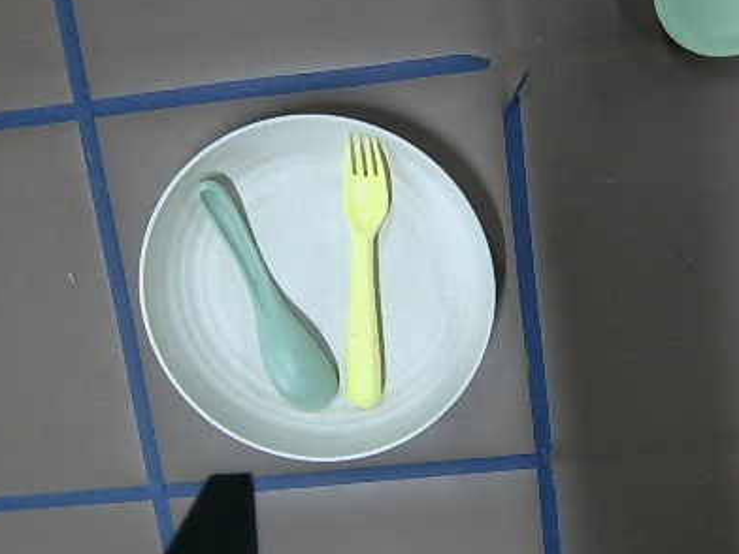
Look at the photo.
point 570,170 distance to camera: 48.5 centimetres.
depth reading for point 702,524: 52.9 centimetres.
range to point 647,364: 50.8 centimetres.
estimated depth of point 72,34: 49.9 centimetres.
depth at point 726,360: 50.2 centimetres.
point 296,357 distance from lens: 52.9 centimetres.
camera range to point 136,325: 54.2 centimetres.
